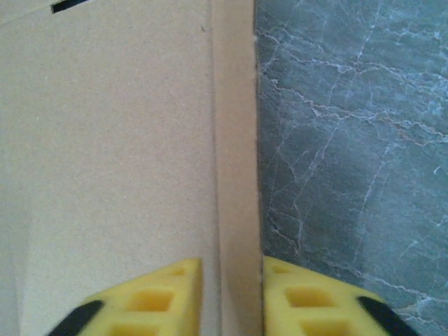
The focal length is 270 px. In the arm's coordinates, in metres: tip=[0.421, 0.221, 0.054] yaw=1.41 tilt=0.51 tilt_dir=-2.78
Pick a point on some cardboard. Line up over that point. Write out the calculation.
Cardboard: at (113, 174)
Going straight down, the gripper lands at: (227, 268)
Offset right in the image ≈ -0.066 m
Offset up in the image ≈ 0.030 m
Image right, in the arm's axes = (cos(yaw), sin(yaw)) = (cos(1.41), sin(1.41)) = (0.160, 0.987)
Image up, in the arm's axes = (-sin(yaw), cos(yaw)) = (-0.987, 0.160)
Move = offset right × image right + offset up × image up = -0.066 × (0.160, 0.987) + 0.030 × (-0.987, 0.160) = (-0.040, -0.060) m
Target = tip + move = (0.421, 0.221) + (-0.040, -0.060) = (0.381, 0.161) m
Length of the move = √((-0.040)² + (-0.060)²) = 0.072 m
Lined up before the move (within 0.02 m)? 0.072 ≥ 0.02, so no
